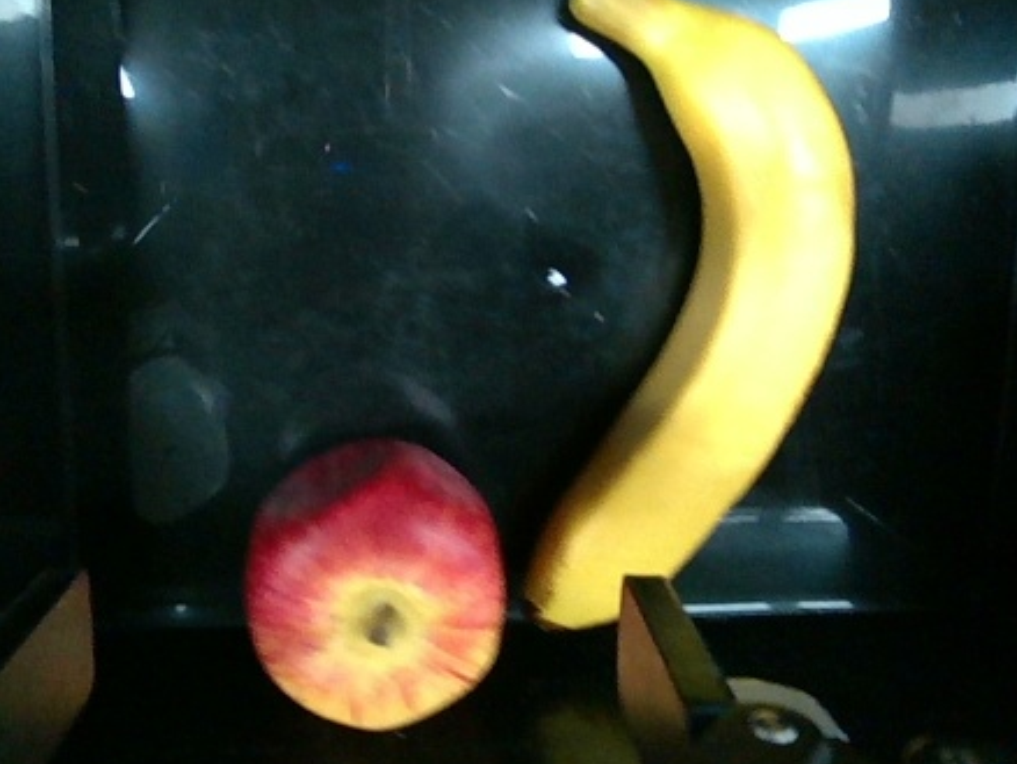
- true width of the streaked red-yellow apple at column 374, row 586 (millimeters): 64
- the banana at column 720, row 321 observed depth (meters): 0.244
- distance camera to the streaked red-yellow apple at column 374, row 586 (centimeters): 21.9
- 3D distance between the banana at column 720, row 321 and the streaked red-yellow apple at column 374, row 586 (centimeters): 11.5
